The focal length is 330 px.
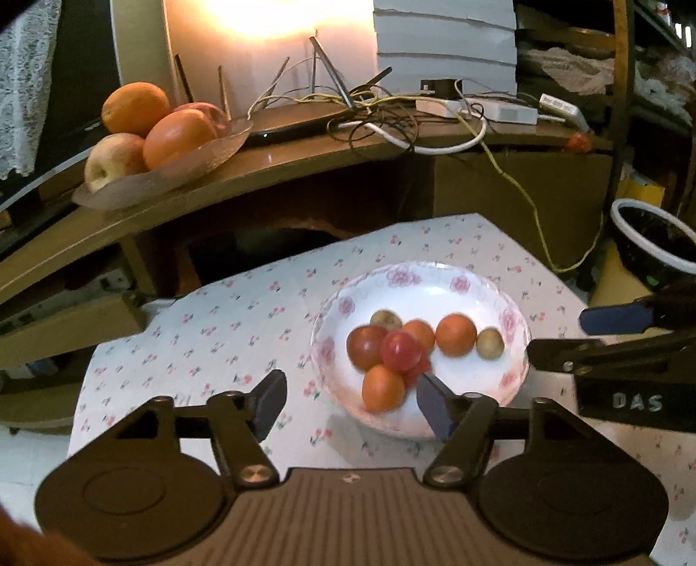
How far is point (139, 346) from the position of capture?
32.0 cm

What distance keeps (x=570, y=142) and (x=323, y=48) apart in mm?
521

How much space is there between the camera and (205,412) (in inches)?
3.49

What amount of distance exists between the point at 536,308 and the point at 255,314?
0.978ft

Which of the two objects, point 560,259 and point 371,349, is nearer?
point 371,349

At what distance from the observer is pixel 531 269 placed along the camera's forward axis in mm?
338

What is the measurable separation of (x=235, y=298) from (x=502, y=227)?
1.332 ft

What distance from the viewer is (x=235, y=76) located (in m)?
0.54

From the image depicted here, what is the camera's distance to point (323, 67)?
0.56 m

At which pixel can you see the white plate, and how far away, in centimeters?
(478, 296), 28.9 centimeters

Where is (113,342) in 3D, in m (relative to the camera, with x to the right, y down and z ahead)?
(-0.298, 0.052, 0.327)

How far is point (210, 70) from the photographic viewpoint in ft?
1.66

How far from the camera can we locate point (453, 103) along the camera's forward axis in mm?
465

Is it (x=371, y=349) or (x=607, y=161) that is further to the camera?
(x=607, y=161)

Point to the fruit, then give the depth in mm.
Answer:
(400, 348), 214 mm

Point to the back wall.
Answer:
[278, 26]

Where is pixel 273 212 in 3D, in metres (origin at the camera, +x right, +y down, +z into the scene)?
(-0.104, -0.122, 0.422)

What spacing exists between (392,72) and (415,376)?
645 millimetres

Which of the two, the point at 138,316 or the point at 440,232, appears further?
the point at 440,232

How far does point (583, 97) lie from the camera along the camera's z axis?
0.45 metres
